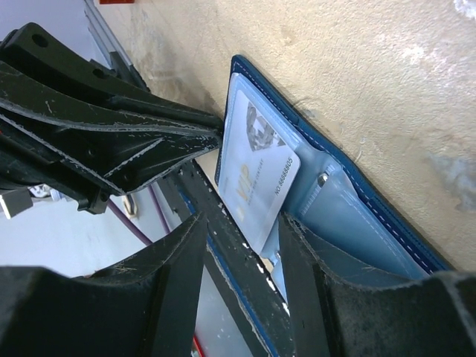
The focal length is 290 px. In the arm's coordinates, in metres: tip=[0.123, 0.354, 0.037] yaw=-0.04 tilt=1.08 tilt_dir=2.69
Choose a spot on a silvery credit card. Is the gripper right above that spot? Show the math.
Silvery credit card: pixel (260, 166)
Where the gripper would land: (266, 209)
Offset right in the image ≈ -0.006 m
Offset up in the image ≈ 0.023 m
Image right, in the arm's axes = (cos(yaw), sin(yaw)) = (cos(-0.04), sin(-0.04)) = (0.999, -0.040)
Image up, in the arm's axes = (-sin(yaw), cos(yaw)) = (0.040, 0.999)
Move = offset right * image right + offset up * image up = -0.006 * (0.999, -0.040) + 0.023 * (0.040, 0.999) = (-0.005, 0.023) m
Target = tip + move = (0.123, 0.354) + (-0.005, 0.023) = (0.118, 0.377) m
Length of the move = sqrt((-0.005)^2 + 0.023^2) = 0.024 m
Lined up (within 0.02 m)? 0.024 >= 0.02, so no
